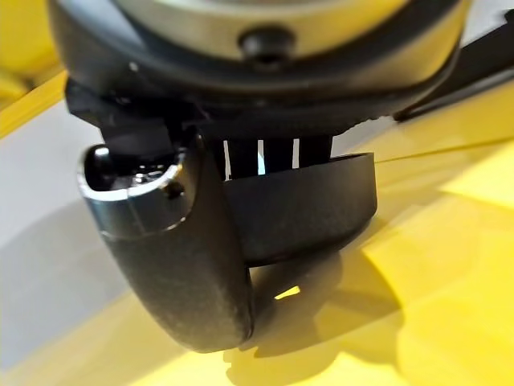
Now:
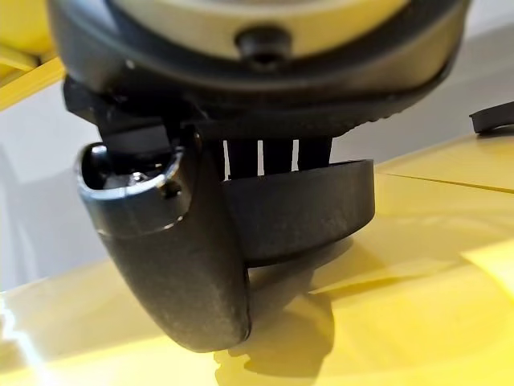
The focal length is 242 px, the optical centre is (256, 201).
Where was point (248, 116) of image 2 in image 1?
on the gripper
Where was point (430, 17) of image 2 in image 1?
on the gripper
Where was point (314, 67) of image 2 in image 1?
on the gripper
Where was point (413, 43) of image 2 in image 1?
on the gripper
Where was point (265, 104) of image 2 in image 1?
on the gripper
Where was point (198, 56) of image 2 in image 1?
on the gripper
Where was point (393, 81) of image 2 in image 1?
on the gripper
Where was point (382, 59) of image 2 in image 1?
on the gripper
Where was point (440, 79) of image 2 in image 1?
on the gripper
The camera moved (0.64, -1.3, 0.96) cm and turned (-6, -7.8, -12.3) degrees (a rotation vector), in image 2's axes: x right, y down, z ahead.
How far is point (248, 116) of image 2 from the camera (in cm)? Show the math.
Match in image 1: it moves with the camera, so can't triangulate
Estimated depth ~ 5.9 cm
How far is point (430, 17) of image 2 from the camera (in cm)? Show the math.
Match in image 1: it moves with the camera, so can't triangulate
Estimated depth ~ 4.0 cm
